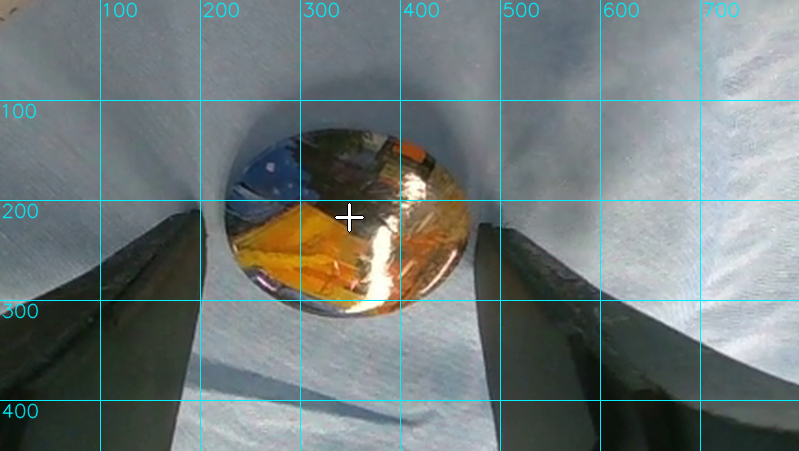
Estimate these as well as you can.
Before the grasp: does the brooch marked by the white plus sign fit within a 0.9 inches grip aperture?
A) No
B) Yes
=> A
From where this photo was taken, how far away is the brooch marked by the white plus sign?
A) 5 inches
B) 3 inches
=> A
